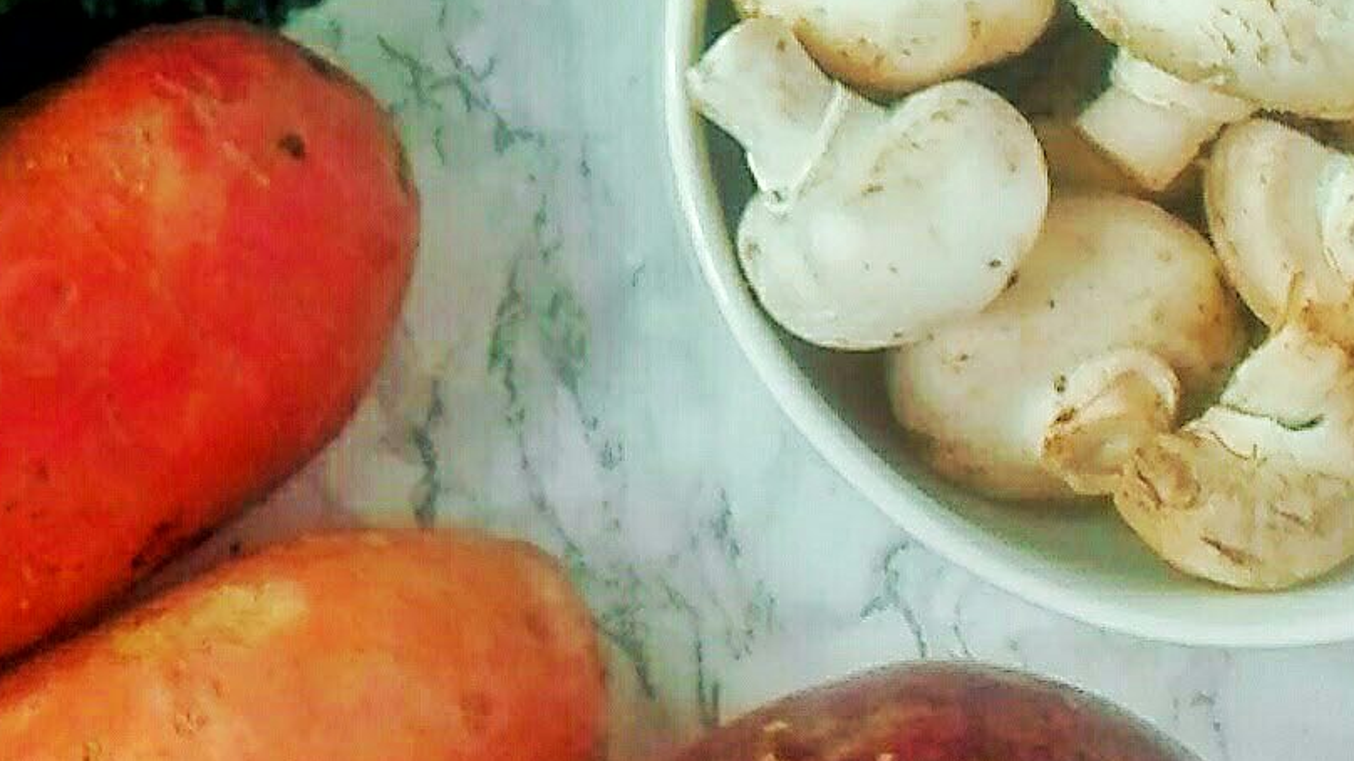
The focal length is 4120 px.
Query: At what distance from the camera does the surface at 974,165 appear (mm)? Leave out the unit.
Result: 483
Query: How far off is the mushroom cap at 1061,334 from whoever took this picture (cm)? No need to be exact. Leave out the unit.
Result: 50
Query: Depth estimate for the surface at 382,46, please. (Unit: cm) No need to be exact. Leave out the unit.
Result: 54
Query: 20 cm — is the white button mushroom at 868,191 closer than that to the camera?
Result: No
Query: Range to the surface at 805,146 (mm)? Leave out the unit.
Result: 484
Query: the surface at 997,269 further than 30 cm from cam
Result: Yes
